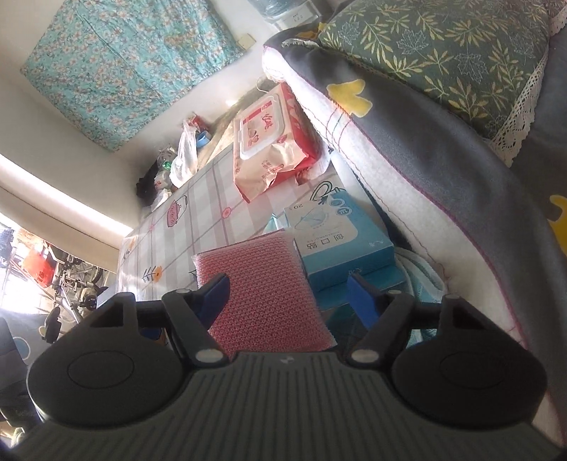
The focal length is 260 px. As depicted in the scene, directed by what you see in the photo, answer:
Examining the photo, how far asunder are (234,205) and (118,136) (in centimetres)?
169.7

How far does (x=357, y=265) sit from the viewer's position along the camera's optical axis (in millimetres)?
188

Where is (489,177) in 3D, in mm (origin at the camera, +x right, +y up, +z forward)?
(131, 25, 134)

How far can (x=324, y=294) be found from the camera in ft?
0.628

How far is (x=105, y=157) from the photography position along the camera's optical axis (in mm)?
1594

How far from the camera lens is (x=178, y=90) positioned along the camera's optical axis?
150.0 cm

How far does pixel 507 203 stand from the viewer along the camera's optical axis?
0.398 ft

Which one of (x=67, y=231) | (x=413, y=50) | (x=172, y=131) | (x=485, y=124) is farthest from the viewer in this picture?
(x=172, y=131)

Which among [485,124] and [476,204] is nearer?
[476,204]

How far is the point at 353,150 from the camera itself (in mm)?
227

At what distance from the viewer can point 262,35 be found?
137.9 cm

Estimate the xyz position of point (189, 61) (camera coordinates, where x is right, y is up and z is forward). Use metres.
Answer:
(-0.611, 0.970, 1.374)

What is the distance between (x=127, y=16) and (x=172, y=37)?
34.5 cm

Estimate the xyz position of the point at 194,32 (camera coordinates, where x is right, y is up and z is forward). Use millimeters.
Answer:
(-558, 1104, 1242)

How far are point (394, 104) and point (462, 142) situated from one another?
0.066 meters

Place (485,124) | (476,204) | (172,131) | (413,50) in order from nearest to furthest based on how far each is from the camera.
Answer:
(476,204)
(485,124)
(413,50)
(172,131)

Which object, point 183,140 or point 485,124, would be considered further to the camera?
point 183,140

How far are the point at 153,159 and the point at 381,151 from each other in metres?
2.007

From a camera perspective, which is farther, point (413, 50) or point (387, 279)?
point (413, 50)

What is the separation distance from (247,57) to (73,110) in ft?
4.175

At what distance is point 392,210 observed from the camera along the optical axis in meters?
0.204

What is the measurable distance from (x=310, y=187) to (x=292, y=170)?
3.1 cm

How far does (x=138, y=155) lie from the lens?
1754mm
